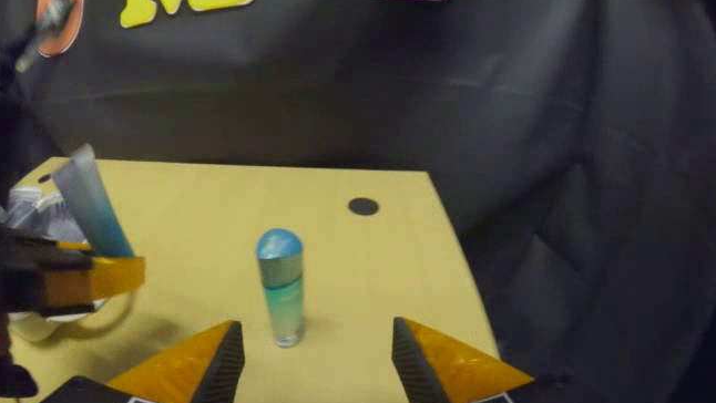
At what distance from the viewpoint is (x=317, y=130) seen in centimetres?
79.0

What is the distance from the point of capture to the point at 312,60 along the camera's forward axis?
2.289 feet

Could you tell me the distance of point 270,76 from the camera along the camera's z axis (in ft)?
2.347

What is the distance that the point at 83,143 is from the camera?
2.600 ft

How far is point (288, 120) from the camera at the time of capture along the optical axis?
2.543 feet

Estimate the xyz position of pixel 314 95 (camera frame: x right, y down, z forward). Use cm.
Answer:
(-8.9, -25.7, 74.3)

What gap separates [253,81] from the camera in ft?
2.361

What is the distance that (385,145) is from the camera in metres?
0.814

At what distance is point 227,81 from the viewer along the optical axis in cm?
71.7
